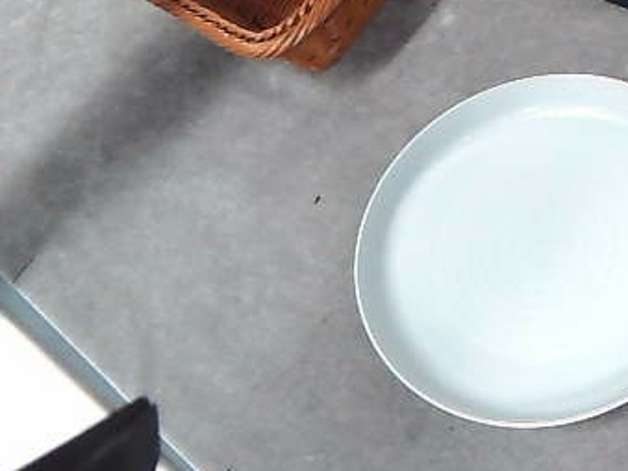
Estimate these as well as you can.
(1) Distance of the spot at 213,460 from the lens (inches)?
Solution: Approximately 17.4 inches.
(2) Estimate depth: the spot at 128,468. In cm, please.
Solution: Close to 11.5 centimeters.
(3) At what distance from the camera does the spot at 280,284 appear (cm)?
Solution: 47.3 centimeters from the camera.
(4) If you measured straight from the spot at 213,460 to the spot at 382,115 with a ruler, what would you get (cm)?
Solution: 21.4 centimeters
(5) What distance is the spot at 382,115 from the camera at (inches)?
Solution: The depth is 19.4 inches.
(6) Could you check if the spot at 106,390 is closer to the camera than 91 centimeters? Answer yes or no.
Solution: yes
